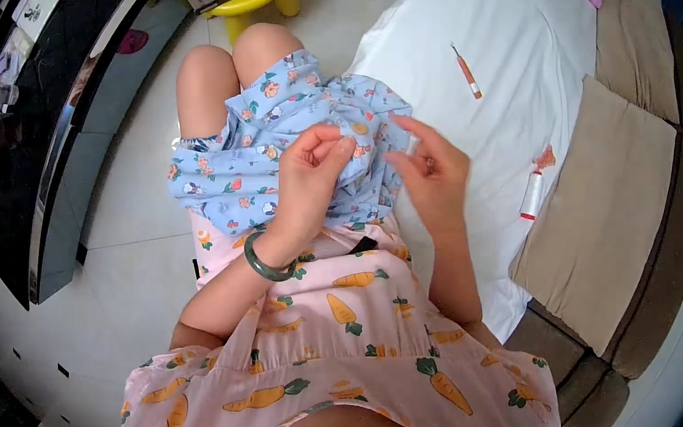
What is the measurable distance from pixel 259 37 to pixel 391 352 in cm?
43.7

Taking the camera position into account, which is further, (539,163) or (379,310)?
(539,163)

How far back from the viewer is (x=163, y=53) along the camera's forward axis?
0.641m

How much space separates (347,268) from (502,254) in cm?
44.3

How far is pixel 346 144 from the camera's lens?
279 millimetres

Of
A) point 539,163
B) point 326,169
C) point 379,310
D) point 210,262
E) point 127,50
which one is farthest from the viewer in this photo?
point 127,50

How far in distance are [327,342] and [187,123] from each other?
352mm

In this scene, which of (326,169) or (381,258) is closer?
(326,169)

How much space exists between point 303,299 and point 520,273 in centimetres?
59.5

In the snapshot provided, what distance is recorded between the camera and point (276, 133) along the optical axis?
392 millimetres

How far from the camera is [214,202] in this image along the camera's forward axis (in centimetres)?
37.3

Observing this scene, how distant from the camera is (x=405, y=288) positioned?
1.138 feet

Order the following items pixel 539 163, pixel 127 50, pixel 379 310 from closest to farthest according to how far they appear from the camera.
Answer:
pixel 379 310
pixel 539 163
pixel 127 50

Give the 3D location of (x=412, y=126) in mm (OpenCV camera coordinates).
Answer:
(67, -78, 243)

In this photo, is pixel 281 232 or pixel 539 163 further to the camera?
pixel 539 163

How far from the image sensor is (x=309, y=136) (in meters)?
0.274

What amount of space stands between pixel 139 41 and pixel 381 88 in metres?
0.894

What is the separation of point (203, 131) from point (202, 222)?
152 mm

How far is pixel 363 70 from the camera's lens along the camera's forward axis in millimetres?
470

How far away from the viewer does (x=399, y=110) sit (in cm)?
45.2

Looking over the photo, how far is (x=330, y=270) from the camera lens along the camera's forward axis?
377 millimetres

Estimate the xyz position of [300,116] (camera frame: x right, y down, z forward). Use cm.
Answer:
(-5.7, -13.5, 37.5)

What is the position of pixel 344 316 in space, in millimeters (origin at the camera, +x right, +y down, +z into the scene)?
(5, 125, 325)
